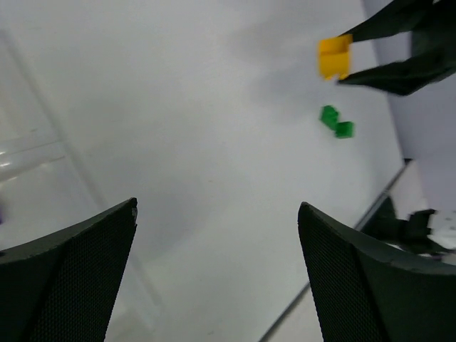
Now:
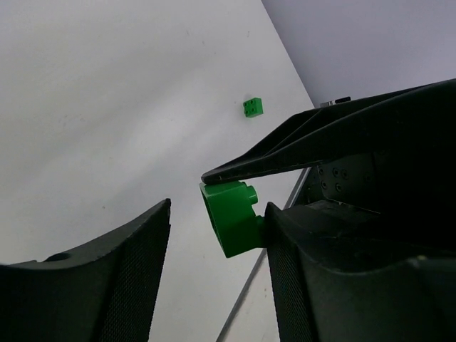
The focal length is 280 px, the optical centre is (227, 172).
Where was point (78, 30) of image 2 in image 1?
[220, 33]
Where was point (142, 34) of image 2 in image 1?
[264, 45]
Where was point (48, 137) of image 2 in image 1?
[183, 112]
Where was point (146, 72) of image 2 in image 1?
[261, 77]
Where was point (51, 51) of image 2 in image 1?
[199, 47]
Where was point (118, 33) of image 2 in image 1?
[247, 42]
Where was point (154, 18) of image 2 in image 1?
[276, 34]
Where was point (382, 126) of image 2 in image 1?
moved
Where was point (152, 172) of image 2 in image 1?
[247, 162]
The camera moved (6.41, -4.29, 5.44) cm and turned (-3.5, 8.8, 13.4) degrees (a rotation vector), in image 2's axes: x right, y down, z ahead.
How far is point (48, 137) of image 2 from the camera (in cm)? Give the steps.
Same point in image 1: (183, 112)
Lens distortion: small
Corrected for the turn = (183, 112) rotated by (3.5, -8.8, -13.4) degrees = (121, 109)
Shift in x = 121 − 48 = 73 px
Pixels from centre = 121 − 227 = -106 px
Depth = (focal length × move right − pixels from centre × move ahead) / shift = (280 × 6.41 − (-106) × 5.44) / 73 = (1794.8 − (-576.64)) / 73 = 2371.44 / 73 = 32.5 cm
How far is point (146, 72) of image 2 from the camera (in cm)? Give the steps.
Same point in image 1: (261, 77)
Lens distortion: small
Corrected for the turn = (261, 77) rotated by (3.5, -8.8, -13.4) degrees = (193, 57)
Shift in x = 193 − 146 = 47 px
Pixels from centre = 193 − 227 = -34 px
Depth = (focal length × move right − pixels from centre × move ahead) / shift = (280 × 6.41 − (-34) × 5.44) / 47 = (1794.8 − (-184.96)) / 47 = 1979.76 / 47 = 42.1 cm
